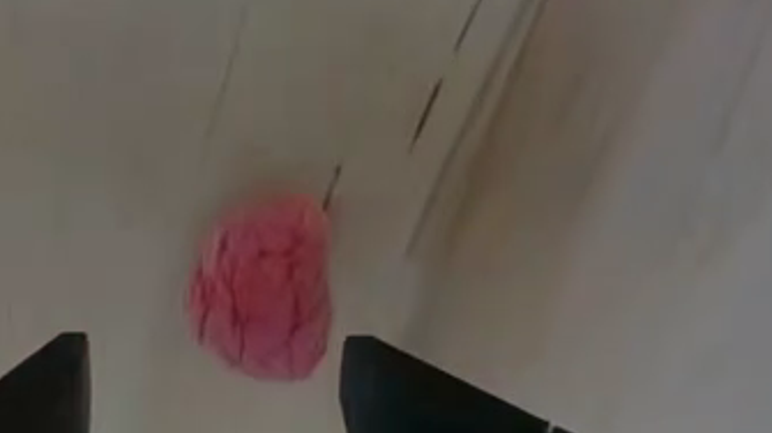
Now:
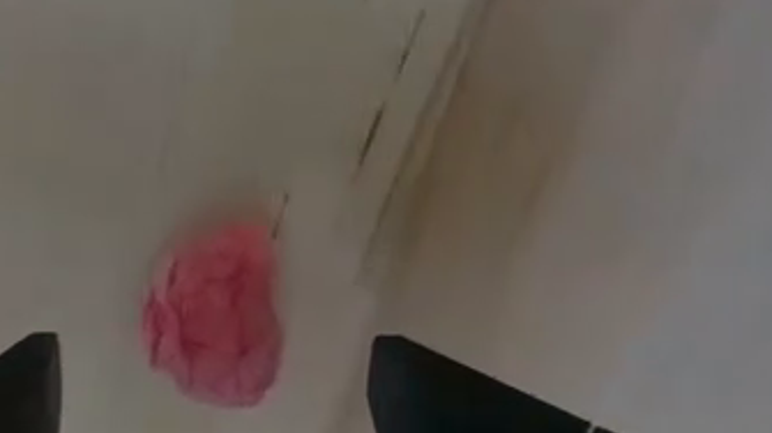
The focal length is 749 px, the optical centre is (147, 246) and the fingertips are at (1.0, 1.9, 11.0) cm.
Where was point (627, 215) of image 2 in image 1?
[683, 198]
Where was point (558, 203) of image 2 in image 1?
[615, 183]
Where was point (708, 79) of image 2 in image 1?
out of view
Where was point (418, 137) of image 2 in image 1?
[476, 111]
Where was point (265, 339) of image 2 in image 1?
[319, 313]
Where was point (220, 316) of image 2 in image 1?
[274, 289]
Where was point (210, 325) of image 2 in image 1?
[263, 299]
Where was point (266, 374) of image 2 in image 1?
[317, 348]
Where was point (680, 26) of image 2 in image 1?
[752, 3]
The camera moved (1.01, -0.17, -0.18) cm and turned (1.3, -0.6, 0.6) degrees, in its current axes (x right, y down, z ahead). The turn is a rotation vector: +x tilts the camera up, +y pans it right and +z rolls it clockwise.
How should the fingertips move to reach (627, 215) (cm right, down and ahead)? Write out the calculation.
Match in image 1: (683, 198)
Lens distortion: small
With the camera's turn undone = (683, 198) rotated by (-1.3, 0.6, -0.6) degrees = (694, 209)
Parallax in x = 694 - 627 = 67 px
Pixels from centre = 694 - 147 = 547 px
Depth = (focal length · move right - pixels from centre · move ahead) / parallax = (749 · 1.01 - 547 · (-0.18)) / 67 = (756.49 - (-98.46)) / 67 = 854.95 / 67 = 12.8 cm
Right of the camera = (x - centre x) · depth / focal length = (627 - 147) · 12.8 / 749 = 8.2 cm
Down from the camera = (y - centre y) · depth / focal length = (215 - 246) · 12.8 / 749 = -0.5 cm
Offset = (right, down, depth) - fingertips = (8.2, -0.5, 12.8) - (1.0, 1.9, 11.0) = (7.2, -2.4, 1.8) cm
Is that point where the fingertips would close? no
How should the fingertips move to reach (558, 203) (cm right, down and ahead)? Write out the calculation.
Match in image 1: (615, 183)
Lens distortion: small
With the camera's turn undone = (615, 183) rotated by (-1.3, 0.6, -0.6) degrees = (625, 195)
Parallax in x = 625 - 558 = 67 px
Pixels from centre = 625 - 147 = 478 px
Depth = (focal length · move right - pixels from centre · move ahead) / parallax = (749 · 1.01 - 478 · (-0.18)) / 67 = (756.49 - (-86.04)) / 67 = 842.53 / 67 = 12.6 cm
Right of the camera = (x - centre x) · depth / focal length = (558 - 147) · 12.6 / 749 = 6.9 cm
Down from the camera = (y - centre y) · depth / focal length = (203 - 246) · 12.6 / 749 = -0.7 cm
Offset = (right, down, depth) - fingertips = (6.9, -0.7, 12.6) - (1.0, 1.9, 11.0) = (5.9, -2.6, 1.6) cm
Is that point where the fingertips would close? no
